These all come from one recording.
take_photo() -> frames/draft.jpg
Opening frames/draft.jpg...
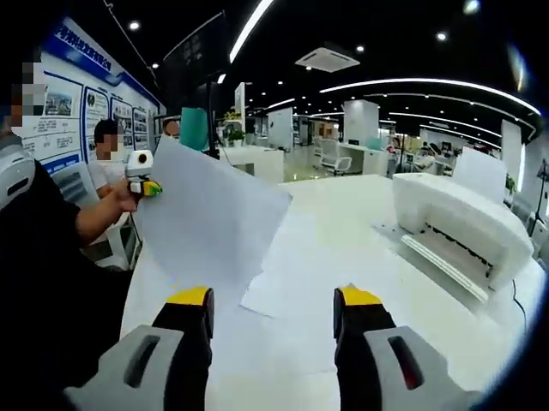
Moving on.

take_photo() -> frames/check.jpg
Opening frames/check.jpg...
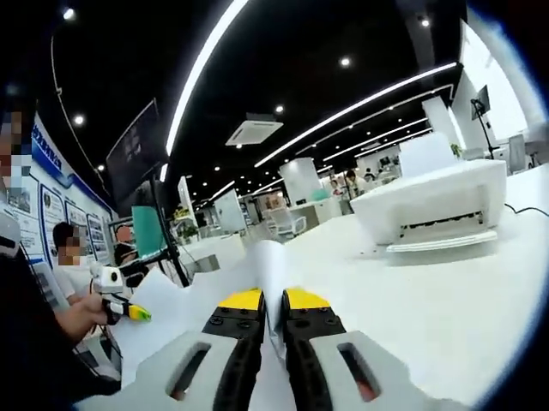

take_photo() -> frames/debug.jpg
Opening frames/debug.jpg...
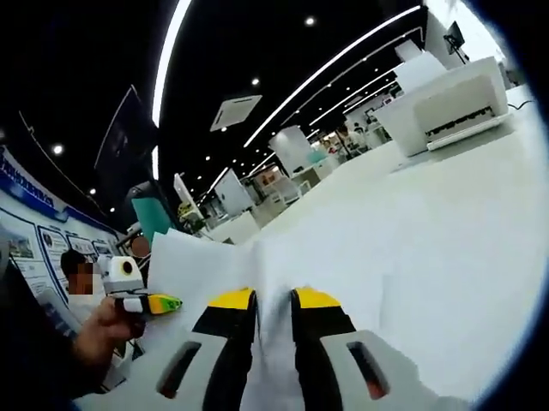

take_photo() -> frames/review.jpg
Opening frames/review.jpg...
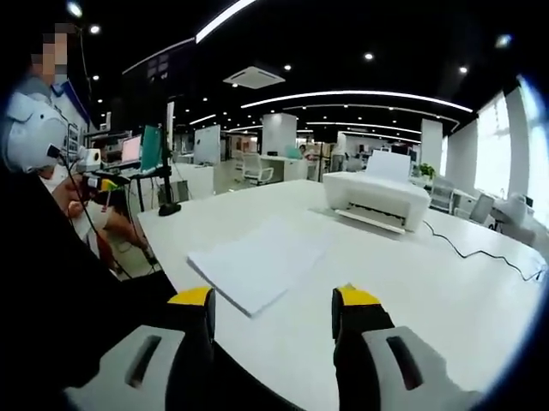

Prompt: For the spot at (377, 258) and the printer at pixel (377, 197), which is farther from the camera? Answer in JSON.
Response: {"answer": "printer at pixel (377, 197)"}

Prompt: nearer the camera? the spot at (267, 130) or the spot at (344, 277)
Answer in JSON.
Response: {"answer": "spot at (344, 277)"}

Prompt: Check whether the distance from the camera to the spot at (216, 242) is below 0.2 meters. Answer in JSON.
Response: {"answer": false}

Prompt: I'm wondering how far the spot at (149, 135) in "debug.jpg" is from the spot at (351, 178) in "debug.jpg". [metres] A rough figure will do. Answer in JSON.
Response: {"answer_m": 0.79}

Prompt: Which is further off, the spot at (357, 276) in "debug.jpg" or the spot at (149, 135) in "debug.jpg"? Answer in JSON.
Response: {"answer": "spot at (149, 135) in \"debug.jpg\""}

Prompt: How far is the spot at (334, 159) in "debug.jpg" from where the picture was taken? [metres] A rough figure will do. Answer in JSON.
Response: {"answer_m": 3.66}

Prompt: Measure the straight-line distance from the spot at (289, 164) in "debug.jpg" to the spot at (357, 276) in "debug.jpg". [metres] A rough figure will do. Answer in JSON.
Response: {"answer_m": 5.76}

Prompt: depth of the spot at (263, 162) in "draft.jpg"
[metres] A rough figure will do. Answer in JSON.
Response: {"answer_m": 2.11}

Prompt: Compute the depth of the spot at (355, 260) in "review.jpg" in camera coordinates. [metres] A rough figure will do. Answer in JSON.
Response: {"answer_m": 0.38}

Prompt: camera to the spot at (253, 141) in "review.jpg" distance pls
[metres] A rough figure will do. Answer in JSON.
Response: {"answer_m": 5.75}

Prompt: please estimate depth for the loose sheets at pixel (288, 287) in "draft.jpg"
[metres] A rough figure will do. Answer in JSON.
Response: {"answer_m": 0.26}

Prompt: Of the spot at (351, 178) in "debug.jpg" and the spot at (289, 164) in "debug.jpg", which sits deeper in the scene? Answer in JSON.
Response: {"answer": "spot at (289, 164) in \"debug.jpg\""}

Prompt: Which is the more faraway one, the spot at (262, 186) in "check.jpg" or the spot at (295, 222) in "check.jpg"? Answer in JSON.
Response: {"answer": "spot at (262, 186) in \"check.jpg\""}

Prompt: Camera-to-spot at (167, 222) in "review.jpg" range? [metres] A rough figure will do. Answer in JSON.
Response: {"answer_m": 0.54}

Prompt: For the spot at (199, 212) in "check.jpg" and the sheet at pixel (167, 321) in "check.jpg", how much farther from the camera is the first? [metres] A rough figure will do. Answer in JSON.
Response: {"answer_m": 4.86}

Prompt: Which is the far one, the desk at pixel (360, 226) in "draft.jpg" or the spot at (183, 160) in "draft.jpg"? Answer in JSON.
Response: {"answer": "desk at pixel (360, 226) in \"draft.jpg\""}

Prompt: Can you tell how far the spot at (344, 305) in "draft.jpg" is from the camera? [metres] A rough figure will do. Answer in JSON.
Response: {"answer_m": 0.08}

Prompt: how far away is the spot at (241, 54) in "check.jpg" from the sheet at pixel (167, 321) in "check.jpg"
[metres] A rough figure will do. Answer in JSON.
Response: {"answer_m": 2.65}

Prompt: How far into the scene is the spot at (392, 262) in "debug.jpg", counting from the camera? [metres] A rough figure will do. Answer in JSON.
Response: {"answer_m": 0.14}

